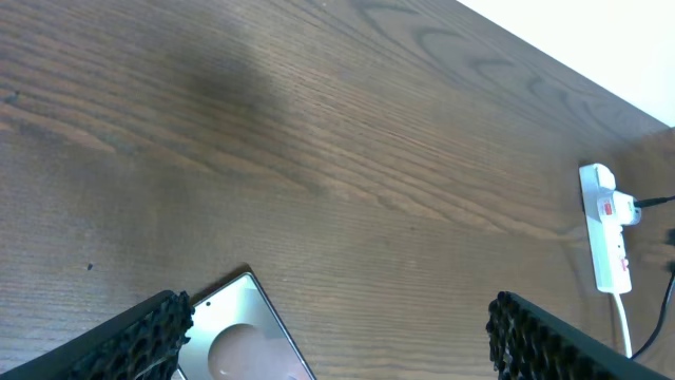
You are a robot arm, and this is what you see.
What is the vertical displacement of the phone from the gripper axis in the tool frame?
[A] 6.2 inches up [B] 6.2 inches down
B
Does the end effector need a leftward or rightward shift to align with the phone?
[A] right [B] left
B
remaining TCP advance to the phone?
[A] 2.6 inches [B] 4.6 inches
B
